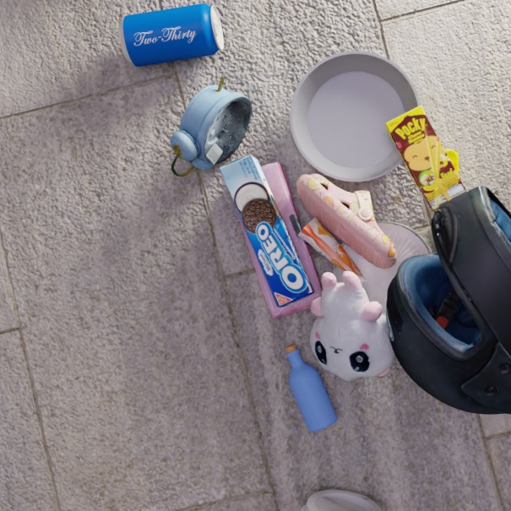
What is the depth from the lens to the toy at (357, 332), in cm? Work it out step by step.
Edge pixels: (347, 270), (347, 380)
Real span parallel to the image plane ≈ 16.1 cm
Span in the image = 380 - 270 = 110 px
Focal length ≈ 780 px
Distance from the camera = focal length * real span / span in the image = 780 * 16.1 / 110 = 114.2 cm
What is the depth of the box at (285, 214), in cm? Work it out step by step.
Edge pixels: (264, 165), (309, 306)
Real span parallel to the image plane ≈ 22.9 cm
Span in the image = sqrt((309 - 264)^2 + (306 - 165)^2) = 148 px
Distance from the camera = focal length * real span / span in the image = 780 * 22.9 / 148 = 120.7 cm
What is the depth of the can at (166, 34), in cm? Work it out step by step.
Edge pixels: (123, 40), (221, 26)
Real span parallel to the image plane ≈ 15.4 cm
Span in the image = sqrt((221 - 123)^2 + (40 - 26)^2) = 99 px
Distance from the camera = focal length * real span / span in the image = 780 * 15.4 / 99 = 121.3 cm
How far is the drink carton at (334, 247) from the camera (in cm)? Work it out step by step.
Edge pixels: (303, 225), (365, 279)
Real span parallel to the image plane ≈ 12.3 cm
Span in the image = sqrt((365 - 303)^2 + (279 - 225)^2) = 82 px
Distance from the camera = focal length * real span / span in the image = 780 * 12.3 / 82 = 117.0 cm
